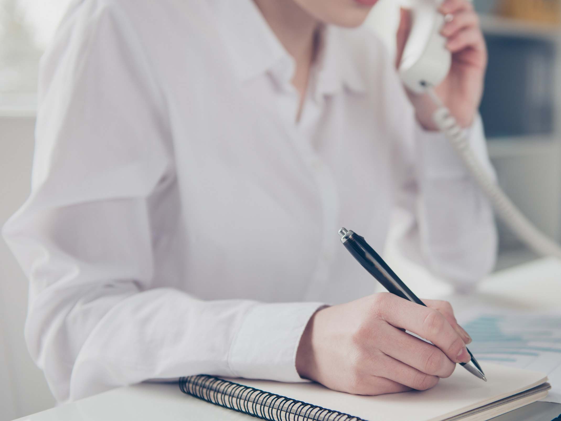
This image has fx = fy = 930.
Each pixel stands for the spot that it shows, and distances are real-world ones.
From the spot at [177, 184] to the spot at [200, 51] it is 0.110 m.
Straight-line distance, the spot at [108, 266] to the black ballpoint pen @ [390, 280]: 0.217 m.
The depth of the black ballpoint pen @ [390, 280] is 0.556 m.
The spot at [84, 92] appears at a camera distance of 0.663 m.
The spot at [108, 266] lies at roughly 0.648 m from the camera.
